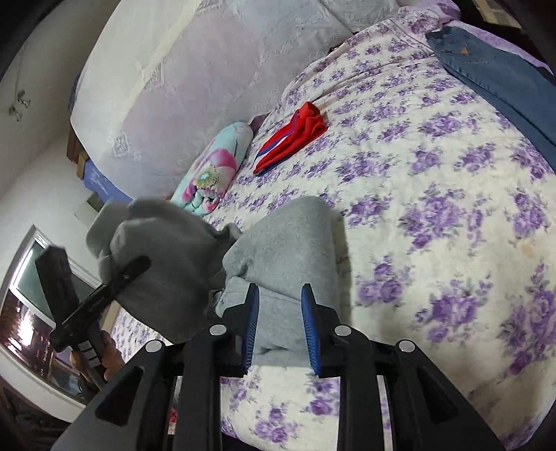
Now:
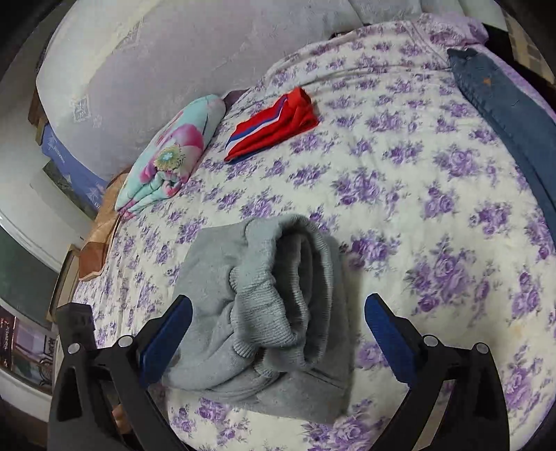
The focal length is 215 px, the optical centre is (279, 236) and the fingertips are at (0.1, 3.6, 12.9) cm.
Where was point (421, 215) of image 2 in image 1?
[409, 173]
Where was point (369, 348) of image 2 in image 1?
[368, 286]
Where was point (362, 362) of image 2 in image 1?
[362, 299]
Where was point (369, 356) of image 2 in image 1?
[368, 293]
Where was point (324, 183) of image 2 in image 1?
[330, 170]
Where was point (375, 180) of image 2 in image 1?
[370, 158]
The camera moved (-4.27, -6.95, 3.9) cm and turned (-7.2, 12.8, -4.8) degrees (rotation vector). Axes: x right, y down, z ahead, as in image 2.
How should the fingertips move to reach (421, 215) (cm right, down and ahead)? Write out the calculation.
Same point in image 1: (409, 173)
Lens distortion: noticeable, but triangulation still works here
Without the rotation = (409, 173) rotated by (7.2, -12.8, 4.8) degrees = (359, 159)
Parallax in x = 359 − 421 = -62 px
Pixels from centre = 359 − 279 = 80 px
Depth = (focal length × move right − pixels from centre × move ahead) ÷ parallax = (215 × (-4.27) − 80 × 3.9) ÷ (-62) = (-918.05 − 312) ÷ (-62) = -1230.05 ÷ (-62) = 19.8 cm
Right of the camera ≈ 15.7 cm
Down from the camera ≈ -2.4 cm
Offset = (right, down, depth) − fingertips = (15.7, -2.4, 19.8) − (0.1, 3.6, 12.9) = (15.6, -6.0, 6.9) cm
Between the fingers? no
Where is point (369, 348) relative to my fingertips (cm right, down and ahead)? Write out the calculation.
Same point in image 1: (368, 286)
Lens distortion: too large to triangulate
Depth ≈ 15.3 cm
Right of the camera ≈ 7.7 cm
Down from the camera ≈ 9.5 cm
Offset = (right, down, depth) − fingertips = (7.7, 9.5, 15.3) − (0.1, 3.6, 12.9) = (7.6, 5.9, 2.4) cm
Between the fingers? no
